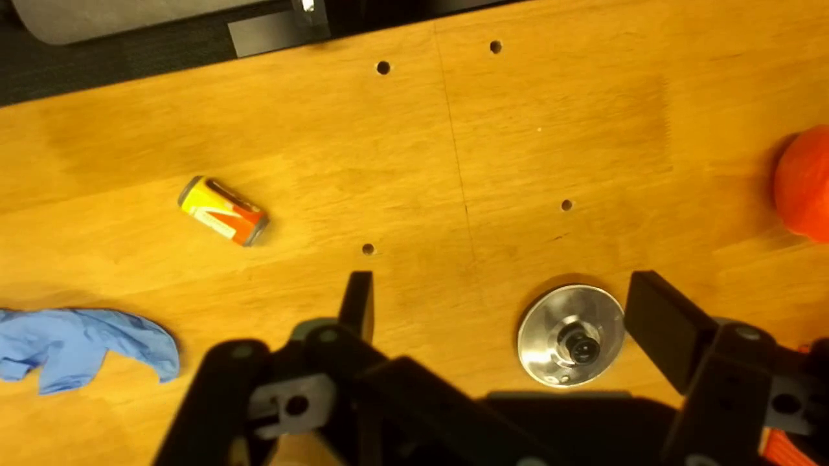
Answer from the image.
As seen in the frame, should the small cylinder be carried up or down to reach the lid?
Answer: down
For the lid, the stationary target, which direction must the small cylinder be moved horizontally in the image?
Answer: right
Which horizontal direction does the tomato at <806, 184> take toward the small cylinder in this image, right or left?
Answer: left
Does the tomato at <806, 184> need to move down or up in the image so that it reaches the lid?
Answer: down
